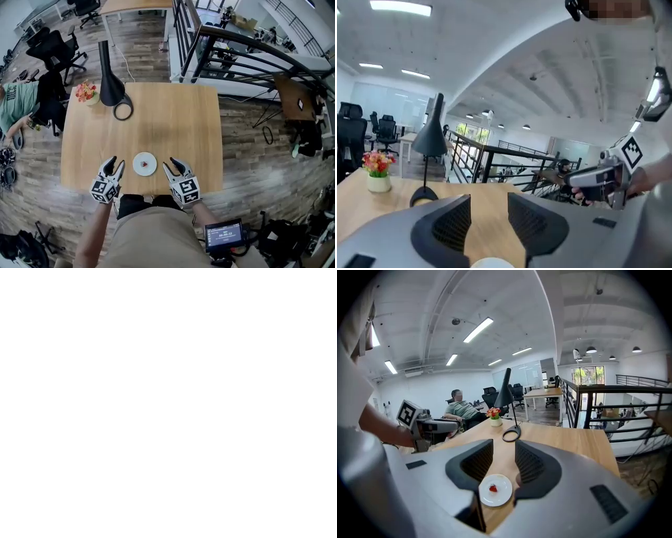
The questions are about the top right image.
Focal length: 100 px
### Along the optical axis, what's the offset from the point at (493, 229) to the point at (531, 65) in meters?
2.49 m

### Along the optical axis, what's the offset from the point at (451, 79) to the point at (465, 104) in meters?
2.19 m

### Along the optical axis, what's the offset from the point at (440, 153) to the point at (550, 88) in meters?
3.34 m

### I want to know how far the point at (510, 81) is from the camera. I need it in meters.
3.92 m

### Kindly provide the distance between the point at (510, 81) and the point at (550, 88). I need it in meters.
1.54 m

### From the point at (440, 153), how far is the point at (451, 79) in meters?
5.57 m

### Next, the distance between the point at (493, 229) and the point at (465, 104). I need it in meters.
7.27 m

